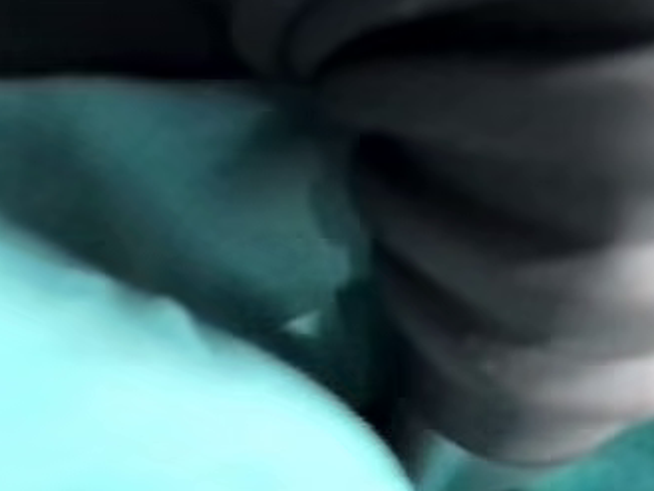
Length of the straight line joining point (360, 80) and point (271, 56)? Give it in cm. Tell me briefly. The distance separating point (360, 80) and point (271, 56) is roughly 1.1 cm.
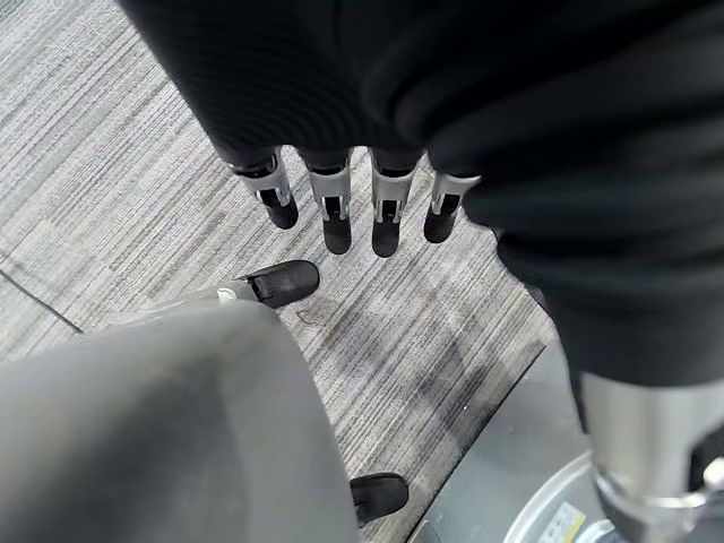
Length of the straight line joining point (583, 398) and point (94, 377)? Give it in cm. Tell me briefly. The distance separating point (583, 398) and point (94, 377) is roughly 16.4 cm.
